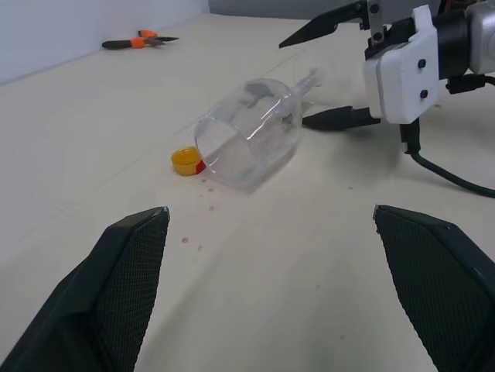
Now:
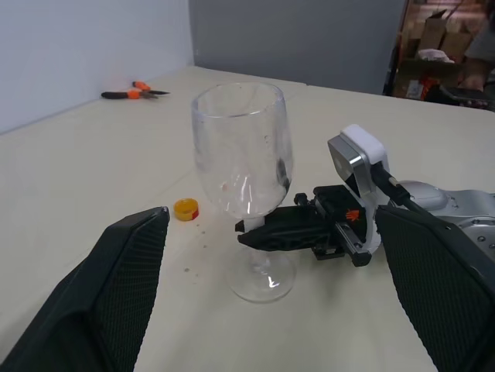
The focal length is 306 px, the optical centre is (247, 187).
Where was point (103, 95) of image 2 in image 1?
[104, 45]
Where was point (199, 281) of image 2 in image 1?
[202, 256]
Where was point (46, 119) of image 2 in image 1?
[38, 72]
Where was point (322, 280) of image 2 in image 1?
hidden
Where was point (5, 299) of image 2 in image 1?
out of view
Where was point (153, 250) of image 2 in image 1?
on the gripper
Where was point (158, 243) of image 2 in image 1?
on the gripper
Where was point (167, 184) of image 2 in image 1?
[168, 134]
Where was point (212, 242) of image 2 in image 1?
[222, 202]
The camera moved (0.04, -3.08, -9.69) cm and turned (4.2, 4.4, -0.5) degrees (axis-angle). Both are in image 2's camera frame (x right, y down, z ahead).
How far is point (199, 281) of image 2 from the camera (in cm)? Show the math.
Match in image 1: (202, 256)
Lens distortion: small
Corrected for the turn = (202, 256) rotated by (-4.2, -4.4, 0.5) degrees = (176, 281)
Parallax in x = 176 - 199 = -23 px
Pixels from centre = 176 - 247 = -71 px
Depth = (focal length * move right - pixels from centre * move ahead) / parallax = (306 * 0.04 - (-71) * (-9.69)) / (-23) = (12.24 - 687.99) / (-23) = -675.75 / (-23) = 29.4 cm
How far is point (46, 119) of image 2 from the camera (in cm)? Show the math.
Match in image 1: (38, 72)
Lens distortion: too large to triangulate
Estimated depth ~ 61.0 cm
